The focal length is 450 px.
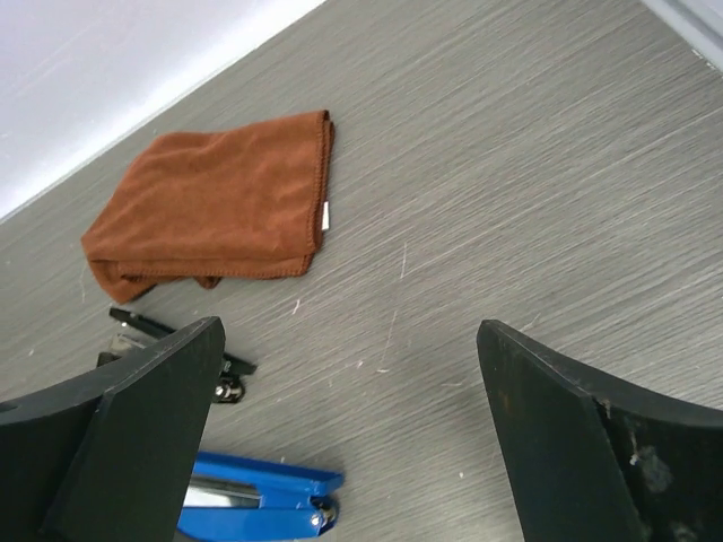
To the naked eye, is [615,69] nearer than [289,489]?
No

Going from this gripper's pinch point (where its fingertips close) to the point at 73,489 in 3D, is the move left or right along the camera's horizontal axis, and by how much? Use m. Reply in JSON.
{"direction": "left", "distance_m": 0.044}

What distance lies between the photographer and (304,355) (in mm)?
334

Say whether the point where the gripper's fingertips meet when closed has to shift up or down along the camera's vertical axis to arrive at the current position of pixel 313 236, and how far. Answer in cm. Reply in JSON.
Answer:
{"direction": "up", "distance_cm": 4.9}

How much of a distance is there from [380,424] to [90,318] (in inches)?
12.73

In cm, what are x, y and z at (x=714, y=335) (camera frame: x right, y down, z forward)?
(19.5, 3.3, 23.9)

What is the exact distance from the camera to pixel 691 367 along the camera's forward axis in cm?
23.8

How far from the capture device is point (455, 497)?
261 millimetres

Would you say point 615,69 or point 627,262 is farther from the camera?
point 615,69

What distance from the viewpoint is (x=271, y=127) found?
400mm

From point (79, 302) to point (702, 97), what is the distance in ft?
1.831

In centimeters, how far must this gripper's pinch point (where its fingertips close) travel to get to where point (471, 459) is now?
16.5

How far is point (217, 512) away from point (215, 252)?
0.194 m

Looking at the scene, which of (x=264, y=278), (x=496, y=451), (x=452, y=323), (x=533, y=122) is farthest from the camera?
(x=264, y=278)

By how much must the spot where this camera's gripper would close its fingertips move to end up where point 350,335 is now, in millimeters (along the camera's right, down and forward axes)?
(-1, 26, 175)

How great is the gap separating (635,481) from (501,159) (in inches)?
11.41

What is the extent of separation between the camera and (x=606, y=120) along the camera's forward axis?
0.304 metres

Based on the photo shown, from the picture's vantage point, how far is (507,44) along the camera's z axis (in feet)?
1.169

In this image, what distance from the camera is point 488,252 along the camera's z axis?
0.305 m

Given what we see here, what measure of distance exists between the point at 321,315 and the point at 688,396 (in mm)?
232

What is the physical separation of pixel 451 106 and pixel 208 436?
324 millimetres

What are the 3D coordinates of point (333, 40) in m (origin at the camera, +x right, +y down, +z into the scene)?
(-0.021, -0.234, 0.438)

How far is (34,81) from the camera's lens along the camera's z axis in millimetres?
456

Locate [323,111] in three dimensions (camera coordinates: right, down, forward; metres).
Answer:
(-0.028, -0.144, 0.388)

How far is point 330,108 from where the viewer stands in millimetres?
407

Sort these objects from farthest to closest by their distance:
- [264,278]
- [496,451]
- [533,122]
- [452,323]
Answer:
[264,278] > [533,122] > [452,323] > [496,451]

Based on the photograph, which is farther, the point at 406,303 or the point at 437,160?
the point at 437,160
